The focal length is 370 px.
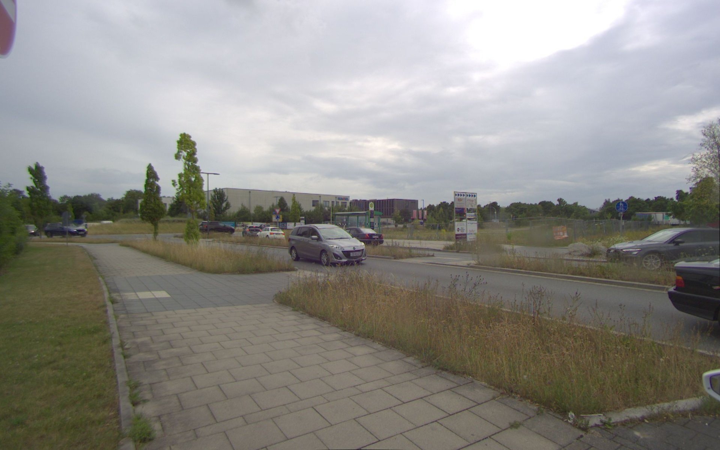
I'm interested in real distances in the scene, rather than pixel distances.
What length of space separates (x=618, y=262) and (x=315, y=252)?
1041 cm

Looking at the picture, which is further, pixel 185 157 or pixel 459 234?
pixel 459 234

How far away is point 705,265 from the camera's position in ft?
17.4

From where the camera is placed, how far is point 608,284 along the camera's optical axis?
354 inches

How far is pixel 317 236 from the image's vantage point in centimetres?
1546

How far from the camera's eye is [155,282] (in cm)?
925

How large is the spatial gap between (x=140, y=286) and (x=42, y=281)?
2.39m

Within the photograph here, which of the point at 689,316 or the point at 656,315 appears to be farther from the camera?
the point at 656,315

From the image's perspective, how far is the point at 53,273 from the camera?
10.3 meters

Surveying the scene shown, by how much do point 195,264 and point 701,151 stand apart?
2570cm

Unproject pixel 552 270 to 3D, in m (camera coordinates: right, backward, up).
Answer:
(5.52, -10.72, -1.19)

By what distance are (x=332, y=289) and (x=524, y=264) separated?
6.95 meters

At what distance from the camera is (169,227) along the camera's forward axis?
164 feet

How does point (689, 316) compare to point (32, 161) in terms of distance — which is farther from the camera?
point (32, 161)

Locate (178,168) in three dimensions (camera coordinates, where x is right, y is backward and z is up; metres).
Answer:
(-9.11, -18.24, 2.80)

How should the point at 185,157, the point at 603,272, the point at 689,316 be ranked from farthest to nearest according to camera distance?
1. the point at 185,157
2. the point at 603,272
3. the point at 689,316

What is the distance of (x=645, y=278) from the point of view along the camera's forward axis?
19.4 feet

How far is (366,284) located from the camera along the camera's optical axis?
330 inches

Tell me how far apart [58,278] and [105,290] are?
115 inches

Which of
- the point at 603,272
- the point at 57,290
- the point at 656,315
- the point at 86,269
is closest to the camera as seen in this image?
the point at 656,315

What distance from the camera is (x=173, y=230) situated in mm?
41322

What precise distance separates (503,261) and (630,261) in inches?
149

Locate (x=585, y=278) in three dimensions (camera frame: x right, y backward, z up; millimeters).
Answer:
(5968, -9893, -1294)
